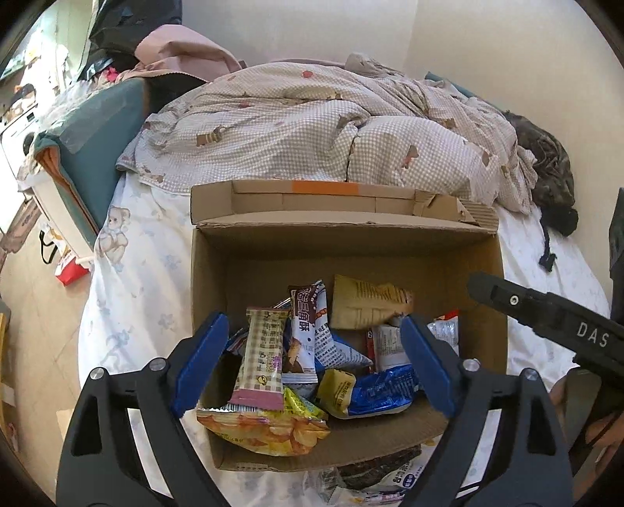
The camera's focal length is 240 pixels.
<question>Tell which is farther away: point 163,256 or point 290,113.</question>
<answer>point 290,113</answer>
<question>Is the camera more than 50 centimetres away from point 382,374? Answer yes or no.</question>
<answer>no</answer>
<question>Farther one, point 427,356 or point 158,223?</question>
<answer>point 158,223</answer>
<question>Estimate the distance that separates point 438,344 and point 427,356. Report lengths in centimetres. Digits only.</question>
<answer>0.7</answer>
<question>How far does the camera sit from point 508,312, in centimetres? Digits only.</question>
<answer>10.3</answer>
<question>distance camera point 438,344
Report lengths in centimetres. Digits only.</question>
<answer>8.1</answer>
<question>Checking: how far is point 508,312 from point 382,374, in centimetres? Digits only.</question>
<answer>12.9</answer>
